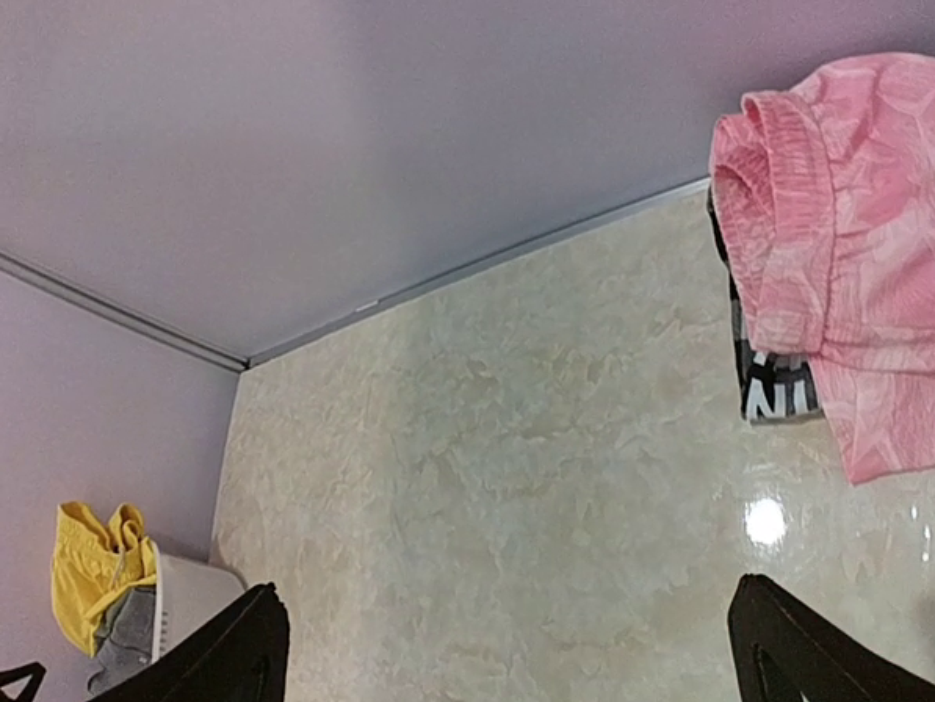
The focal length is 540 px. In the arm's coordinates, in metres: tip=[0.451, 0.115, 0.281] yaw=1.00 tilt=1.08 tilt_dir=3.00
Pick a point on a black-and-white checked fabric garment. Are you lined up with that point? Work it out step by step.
Black-and-white checked fabric garment: pixel (771, 381)
Where the gripper would land if lowered straight down: (777, 589)
Gap right in the picture ≈ 0.025 m
Gap up in the picture ≈ 0.126 m
Picture right, in the arm's axes = (cos(yaw), sin(yaw)) = (cos(1.00), sin(1.00)) = (0.540, 0.841)
Picture up, in the arm's axes = (-sin(yaw), cos(yaw)) = (-0.841, 0.540)
Move = gap right × picture right + gap up × picture up = 0.025 × (0.540, 0.841) + 0.126 × (-0.841, 0.540) = (-0.092, 0.089) m
Goal = tip + move = (0.451, 0.115) + (-0.092, 0.089) = (0.359, 0.204) m
Length of the move = √((-0.092)² + 0.089²) = 0.128 m
Lined up (within 0.02 m)? 0.128 ≥ 0.02, so no
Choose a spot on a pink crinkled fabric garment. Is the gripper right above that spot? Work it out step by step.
Pink crinkled fabric garment: pixel (877, 253)
Where the gripper would land if lowered straight down: (777, 589)
Gap right in the picture ≈ 0.111 m
Gap up in the picture ≈ 0.156 m
Picture right, in the arm's axes = (cos(yaw), sin(yaw)) = (cos(1.00), sin(1.00)) = (0.540, 0.841)
Picture up, in the arm's axes = (-sin(yaw), cos(yaw)) = (-0.841, 0.540)
Move = gap right × picture right + gap up × picture up = 0.111 × (0.540, 0.841) + 0.156 × (-0.841, 0.540) = (-0.071, 0.178) m
Goal = tip + move = (0.451, 0.115) + (-0.071, 0.178) = (0.380, 0.293) m
Length of the move = √((-0.071)² + 0.178²) = 0.192 m
Lined up (within 0.02 m)? 0.192 ≥ 0.02, so no
